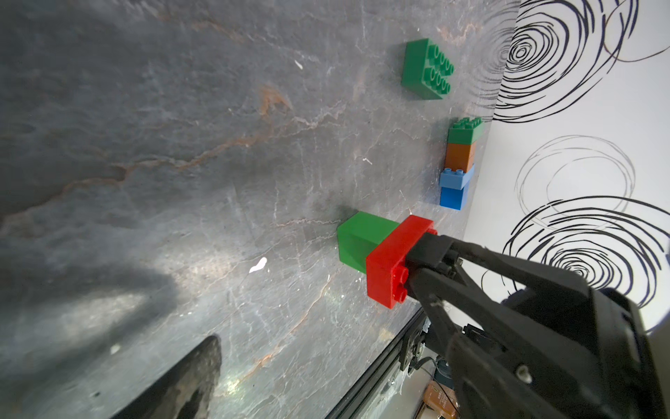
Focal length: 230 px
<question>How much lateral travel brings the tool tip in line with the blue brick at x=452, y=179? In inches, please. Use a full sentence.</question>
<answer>Relative to the jaws, the side-to-side position of the blue brick at x=452, y=179 is 6.9 inches to the right.</answer>
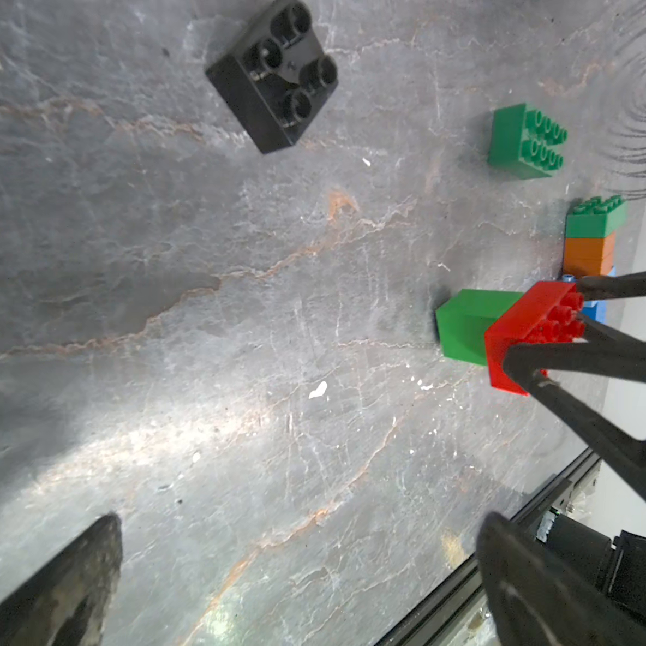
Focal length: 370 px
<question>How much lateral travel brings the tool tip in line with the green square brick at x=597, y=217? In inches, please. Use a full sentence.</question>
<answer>Relative to the jaws, the side-to-side position of the green square brick at x=597, y=217 is 10.7 inches to the right.</answer>
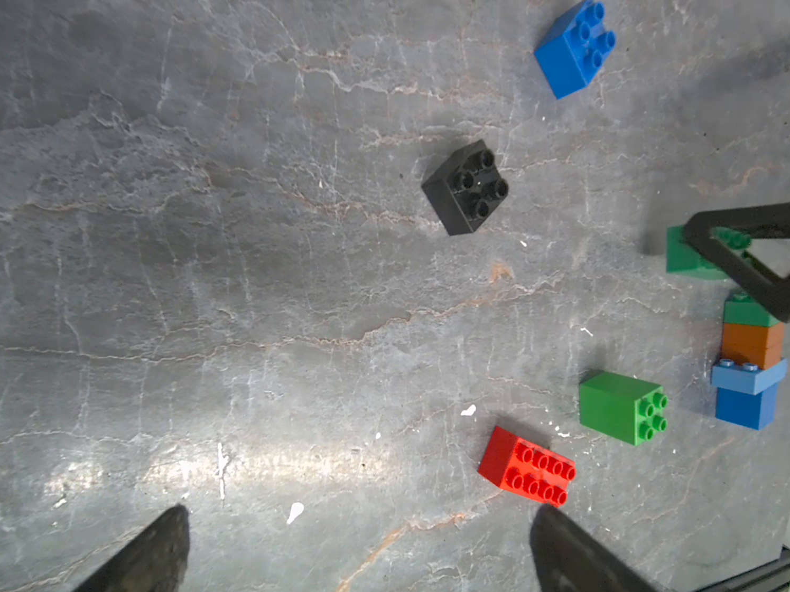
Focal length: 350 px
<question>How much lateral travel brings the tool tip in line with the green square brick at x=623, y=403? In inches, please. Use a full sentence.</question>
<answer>Relative to the jaws, the side-to-side position of the green square brick at x=623, y=403 is 7.1 inches to the right.</answer>
